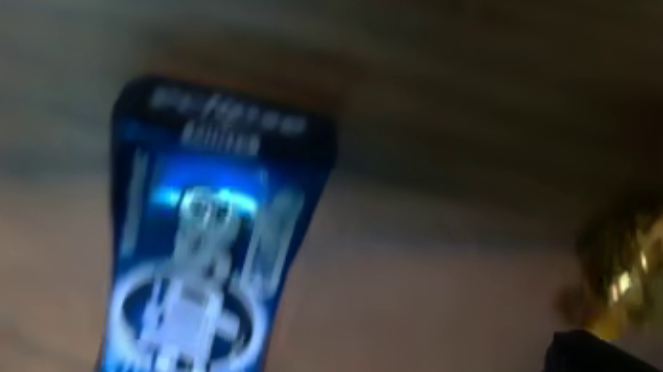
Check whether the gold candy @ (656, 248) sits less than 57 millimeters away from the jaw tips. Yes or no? no
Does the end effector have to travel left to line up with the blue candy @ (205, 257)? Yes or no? yes
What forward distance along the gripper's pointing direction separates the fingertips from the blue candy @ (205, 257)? Around 1.7 centimeters to go.
